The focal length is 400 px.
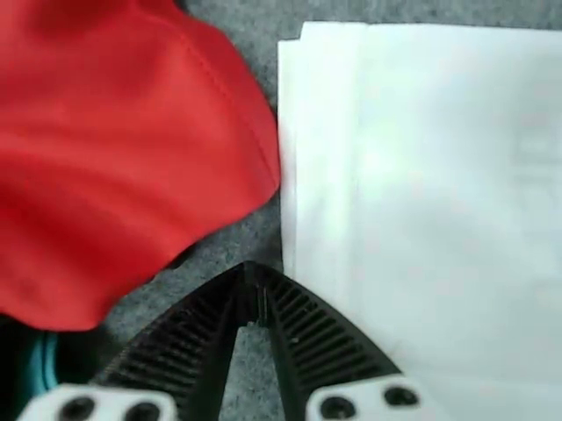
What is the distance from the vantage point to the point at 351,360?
0.09 meters

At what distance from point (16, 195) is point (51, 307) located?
28 mm

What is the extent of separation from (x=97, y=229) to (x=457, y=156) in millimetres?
105

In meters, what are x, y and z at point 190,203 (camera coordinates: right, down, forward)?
(-0.021, -0.001, 0.102)

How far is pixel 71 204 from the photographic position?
0.325 feet

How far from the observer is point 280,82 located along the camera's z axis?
12.6 cm

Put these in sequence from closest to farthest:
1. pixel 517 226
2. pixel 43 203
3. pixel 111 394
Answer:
pixel 111 394 < pixel 43 203 < pixel 517 226

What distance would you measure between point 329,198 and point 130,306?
0.245ft

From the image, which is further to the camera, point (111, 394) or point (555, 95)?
point (555, 95)

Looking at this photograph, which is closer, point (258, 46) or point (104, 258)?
point (104, 258)

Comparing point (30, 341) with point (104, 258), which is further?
point (30, 341)

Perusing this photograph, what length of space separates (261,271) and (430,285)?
2.10 inches

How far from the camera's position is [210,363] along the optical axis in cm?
8.9

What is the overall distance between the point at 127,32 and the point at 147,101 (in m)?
0.02

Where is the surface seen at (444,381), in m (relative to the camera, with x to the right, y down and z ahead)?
(0.053, 0.053, 0.123)

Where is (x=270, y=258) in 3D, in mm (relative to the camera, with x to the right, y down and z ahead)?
(-1, 16, 128)

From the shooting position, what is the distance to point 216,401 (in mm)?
96

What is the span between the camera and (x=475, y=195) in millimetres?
122

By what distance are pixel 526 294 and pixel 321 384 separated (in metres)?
0.08

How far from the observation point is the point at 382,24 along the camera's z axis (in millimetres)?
123

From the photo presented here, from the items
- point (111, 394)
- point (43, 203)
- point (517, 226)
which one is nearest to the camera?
point (111, 394)

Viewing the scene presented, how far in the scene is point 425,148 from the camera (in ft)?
0.40

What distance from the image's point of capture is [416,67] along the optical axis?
123mm
